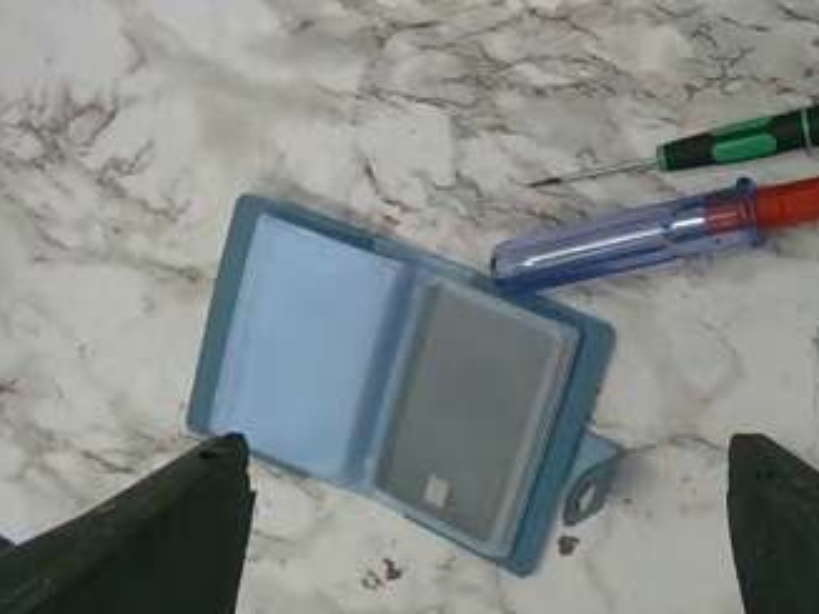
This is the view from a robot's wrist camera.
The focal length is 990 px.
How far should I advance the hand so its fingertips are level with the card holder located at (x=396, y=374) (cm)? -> roughly 14.8 centimetres
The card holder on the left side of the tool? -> yes
